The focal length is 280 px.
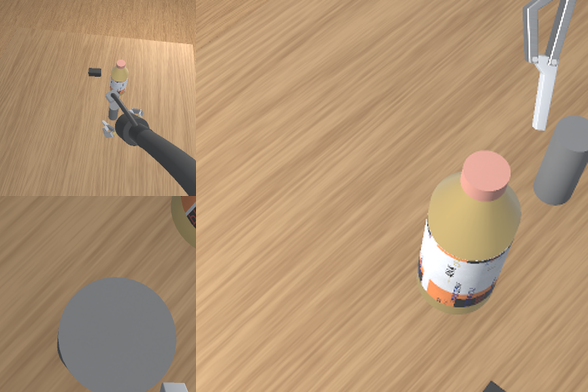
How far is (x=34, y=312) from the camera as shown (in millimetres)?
158

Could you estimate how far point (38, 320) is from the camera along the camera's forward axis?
0.157m

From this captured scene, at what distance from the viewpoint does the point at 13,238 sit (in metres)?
0.165

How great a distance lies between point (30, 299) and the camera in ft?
0.522

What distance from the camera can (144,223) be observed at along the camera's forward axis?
0.590ft

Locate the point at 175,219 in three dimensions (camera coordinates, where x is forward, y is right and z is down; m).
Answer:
(0.180, 0.049, -0.047)

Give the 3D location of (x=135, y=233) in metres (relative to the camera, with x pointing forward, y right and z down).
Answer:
(0.177, 0.023, -0.038)

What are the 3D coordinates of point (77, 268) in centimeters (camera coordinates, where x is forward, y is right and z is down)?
(16.7, -1.2, -1.5)

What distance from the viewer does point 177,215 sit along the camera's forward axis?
0.580 feet

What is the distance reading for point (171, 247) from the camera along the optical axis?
0.587ft

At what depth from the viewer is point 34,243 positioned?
16.6cm

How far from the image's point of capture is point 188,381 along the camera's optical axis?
16.2 centimetres
